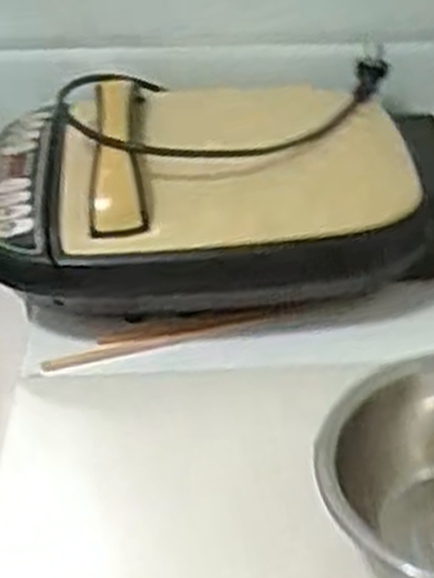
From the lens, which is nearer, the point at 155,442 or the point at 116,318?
the point at 155,442

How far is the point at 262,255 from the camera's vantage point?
791mm

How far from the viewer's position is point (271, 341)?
0.831m

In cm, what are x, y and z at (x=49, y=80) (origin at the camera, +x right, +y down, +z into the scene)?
(-17.7, -22.0, 109.7)

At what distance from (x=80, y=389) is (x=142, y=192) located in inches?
6.71

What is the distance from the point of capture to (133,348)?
2.717 feet

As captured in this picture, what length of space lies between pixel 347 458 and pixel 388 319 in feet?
0.841

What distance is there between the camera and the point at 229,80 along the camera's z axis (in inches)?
40.53

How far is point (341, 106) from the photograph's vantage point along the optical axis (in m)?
0.934

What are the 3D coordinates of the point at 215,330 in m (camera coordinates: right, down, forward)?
(-0.001, 0.037, 0.850)

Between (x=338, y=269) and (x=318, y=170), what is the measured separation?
0.100 m

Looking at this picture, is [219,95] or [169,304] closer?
[169,304]

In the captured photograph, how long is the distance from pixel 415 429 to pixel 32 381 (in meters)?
0.327

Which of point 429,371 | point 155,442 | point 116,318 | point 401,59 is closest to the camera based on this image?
point 429,371

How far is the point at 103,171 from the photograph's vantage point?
834 millimetres

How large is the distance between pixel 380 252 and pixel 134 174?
21.4cm

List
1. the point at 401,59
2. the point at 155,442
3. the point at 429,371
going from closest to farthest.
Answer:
the point at 429,371 → the point at 155,442 → the point at 401,59

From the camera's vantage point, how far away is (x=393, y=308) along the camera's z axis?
0.876 meters

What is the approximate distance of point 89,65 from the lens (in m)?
1.034

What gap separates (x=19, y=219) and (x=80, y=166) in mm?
67

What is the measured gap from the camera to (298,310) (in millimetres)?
844

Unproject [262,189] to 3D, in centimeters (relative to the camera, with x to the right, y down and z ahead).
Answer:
(3.9, -8.3, 84.0)

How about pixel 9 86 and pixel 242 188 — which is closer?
pixel 242 188
